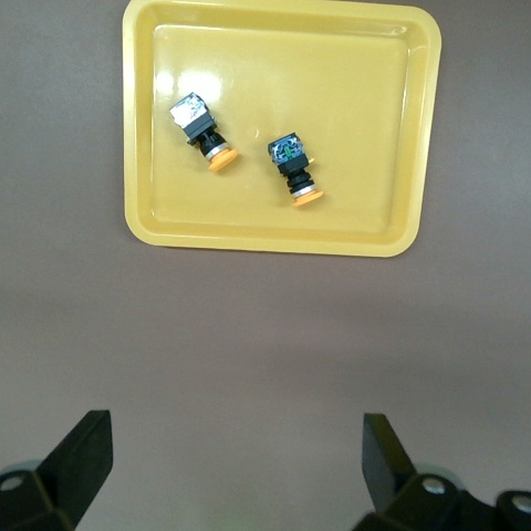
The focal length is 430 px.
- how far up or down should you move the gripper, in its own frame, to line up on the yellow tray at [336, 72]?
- Looks like 24 cm up.
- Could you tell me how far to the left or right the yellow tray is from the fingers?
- From here, 9 cm right.
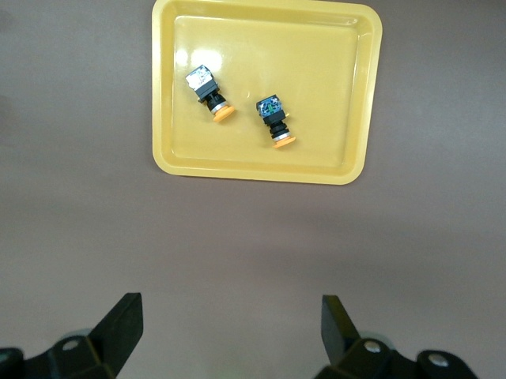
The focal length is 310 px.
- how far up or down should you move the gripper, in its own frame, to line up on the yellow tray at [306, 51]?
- Looks like 24 cm up.
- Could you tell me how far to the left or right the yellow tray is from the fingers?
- From here, 9 cm right.
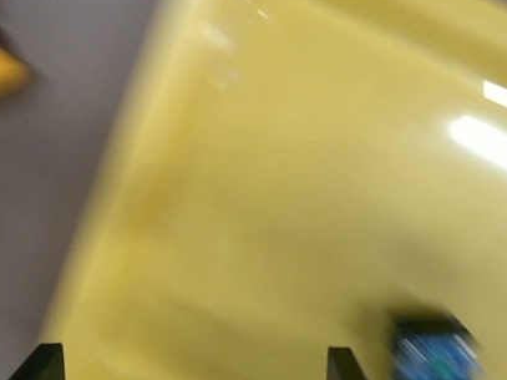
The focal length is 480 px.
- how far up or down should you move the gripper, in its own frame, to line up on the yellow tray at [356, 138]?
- Looks like 7 cm up.
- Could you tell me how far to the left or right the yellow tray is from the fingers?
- From here, 7 cm right.
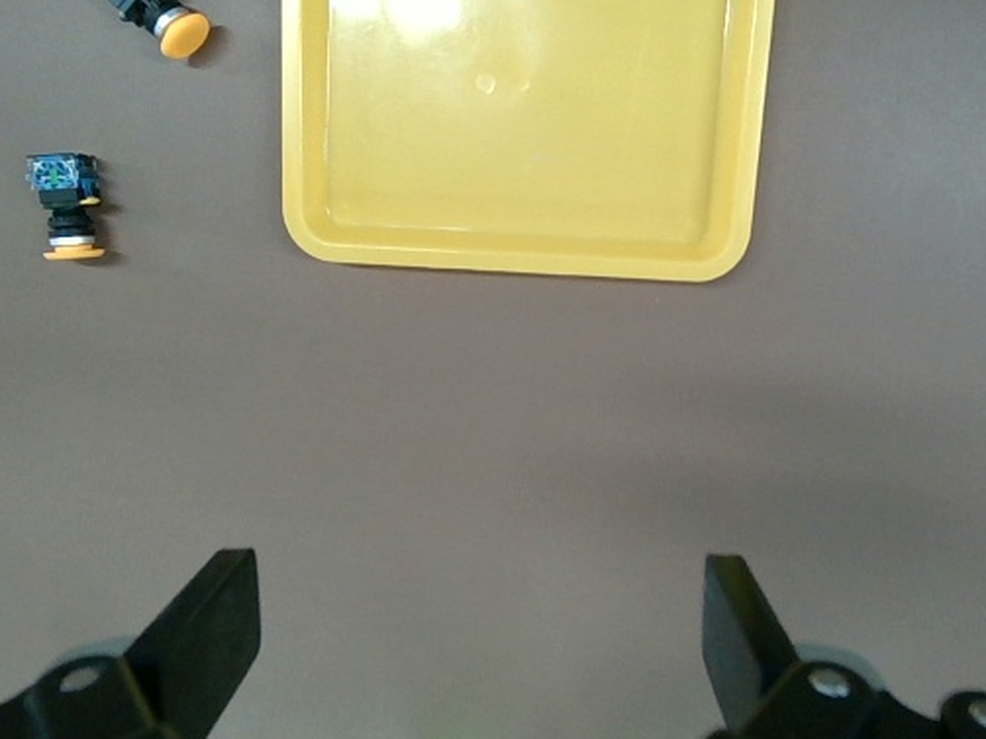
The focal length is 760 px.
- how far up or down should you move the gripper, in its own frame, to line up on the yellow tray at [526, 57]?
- Looks like 19 cm up.
